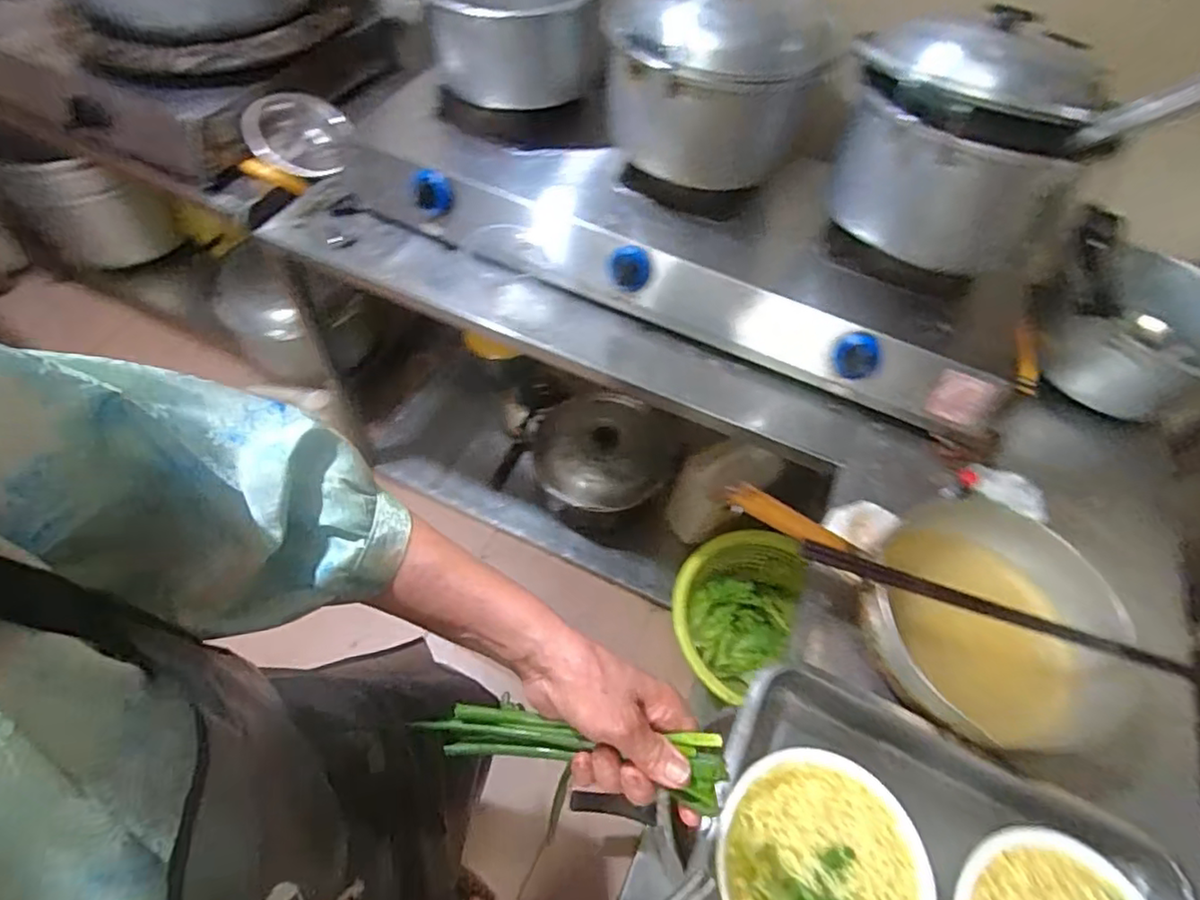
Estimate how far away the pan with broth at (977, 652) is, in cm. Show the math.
Opposite edges: (866, 620), (1132, 620)
Physical span ≈ 26.9 cm
Span in pixels = 1132 − 866 = 266 px
Focal length ≈ 610 px
Distance from the camera = focal length × physical span / span in pixels = 610 × 26.9 / 266 = 61.7 cm
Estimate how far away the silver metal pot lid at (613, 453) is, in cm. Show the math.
Opposite edges: (532, 453), (677, 453)
Physical span ≈ 30.9 cm
Span in pixels = 677 − 532 = 145 px
Distance from the camera = focal length × physical span / span in pixels = 610 × 30.9 / 145 = 130.0 cm
